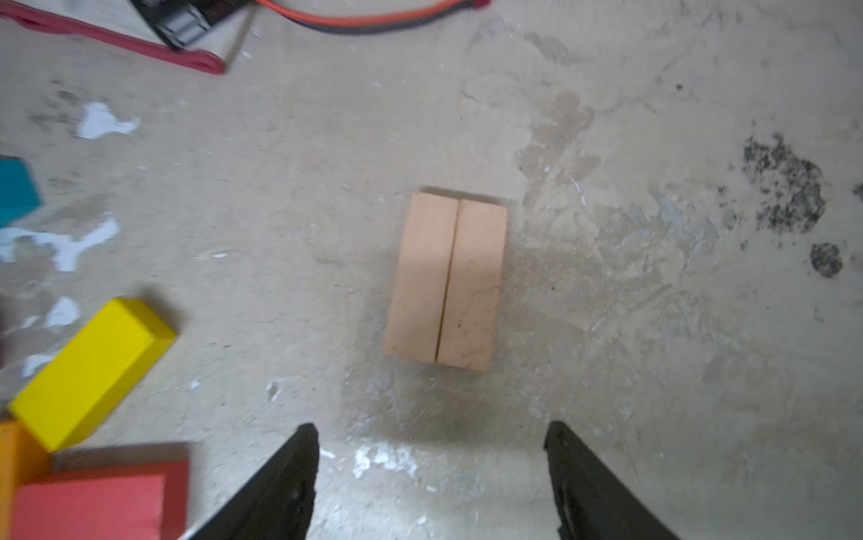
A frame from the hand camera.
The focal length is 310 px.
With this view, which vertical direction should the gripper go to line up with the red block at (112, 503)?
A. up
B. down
B
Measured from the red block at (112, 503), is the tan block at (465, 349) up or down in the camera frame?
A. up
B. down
A
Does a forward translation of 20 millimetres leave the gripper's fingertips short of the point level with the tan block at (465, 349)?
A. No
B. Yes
B
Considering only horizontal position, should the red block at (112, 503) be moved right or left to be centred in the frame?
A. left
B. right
B
